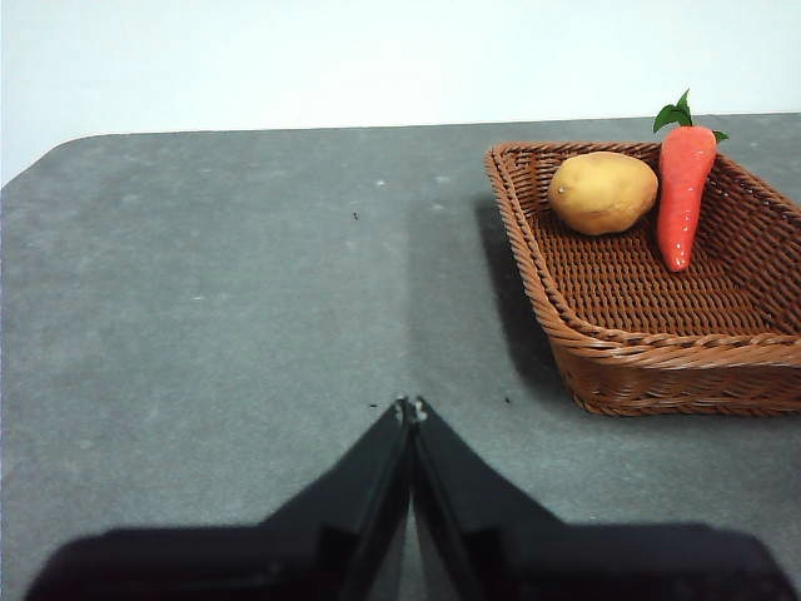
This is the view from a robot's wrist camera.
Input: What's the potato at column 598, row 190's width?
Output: The potato at column 598, row 190: about 8.1 centimeters.
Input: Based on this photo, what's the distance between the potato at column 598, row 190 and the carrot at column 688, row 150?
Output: Straight line: 8.7 centimeters.
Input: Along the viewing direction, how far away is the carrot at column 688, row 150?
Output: 44.1 centimeters from the camera.
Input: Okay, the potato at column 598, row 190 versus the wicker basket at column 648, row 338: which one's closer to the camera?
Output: The wicker basket is nearer the lens.
